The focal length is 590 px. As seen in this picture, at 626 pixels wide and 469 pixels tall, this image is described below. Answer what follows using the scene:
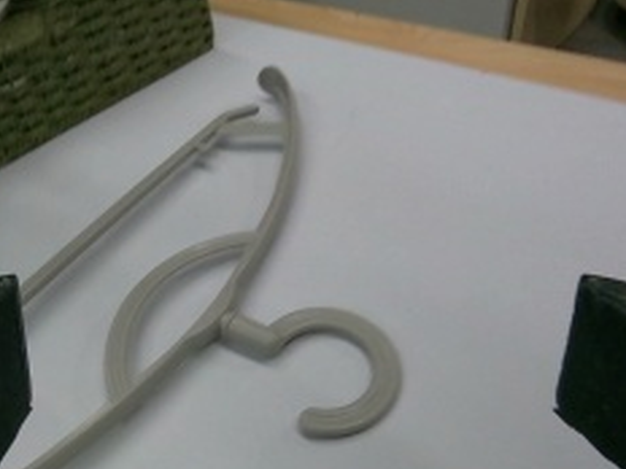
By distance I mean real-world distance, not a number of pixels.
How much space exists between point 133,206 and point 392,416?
0.668ft

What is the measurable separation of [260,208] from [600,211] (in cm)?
18.1

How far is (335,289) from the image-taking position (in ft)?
0.961

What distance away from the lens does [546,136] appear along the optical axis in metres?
0.383

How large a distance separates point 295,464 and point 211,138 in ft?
0.806

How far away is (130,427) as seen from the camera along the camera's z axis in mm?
238

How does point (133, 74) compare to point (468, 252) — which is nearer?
point (468, 252)

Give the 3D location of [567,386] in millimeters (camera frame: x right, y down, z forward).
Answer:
(40, 24, 97)

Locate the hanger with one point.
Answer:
(236,327)

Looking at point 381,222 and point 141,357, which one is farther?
point 381,222

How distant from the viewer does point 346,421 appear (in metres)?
0.237

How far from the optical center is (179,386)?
0.253 metres

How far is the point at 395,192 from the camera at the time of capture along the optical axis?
1.146ft

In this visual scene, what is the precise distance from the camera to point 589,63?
18.98 inches

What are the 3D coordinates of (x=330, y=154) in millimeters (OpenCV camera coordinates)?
(10, -50, 382)

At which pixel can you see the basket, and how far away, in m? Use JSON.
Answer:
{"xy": [4, 87], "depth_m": 0.378}

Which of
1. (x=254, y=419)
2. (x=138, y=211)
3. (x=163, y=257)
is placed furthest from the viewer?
(x=138, y=211)

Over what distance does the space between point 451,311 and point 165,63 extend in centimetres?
32.7

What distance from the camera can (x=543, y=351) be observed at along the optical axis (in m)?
0.261
